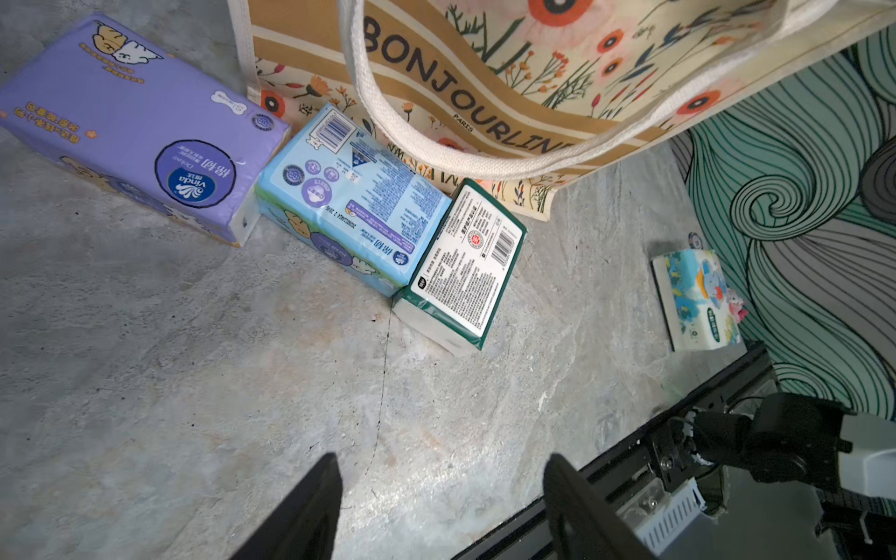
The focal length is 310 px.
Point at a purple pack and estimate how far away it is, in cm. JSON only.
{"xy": [113, 108], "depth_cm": 20.8}
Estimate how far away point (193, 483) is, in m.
0.226
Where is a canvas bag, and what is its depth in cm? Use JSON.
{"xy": [511, 94], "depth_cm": 22.9}
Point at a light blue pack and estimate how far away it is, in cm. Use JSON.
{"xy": [340, 193], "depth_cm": 25.8}
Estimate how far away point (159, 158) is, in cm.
21.2
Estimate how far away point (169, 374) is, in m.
0.233
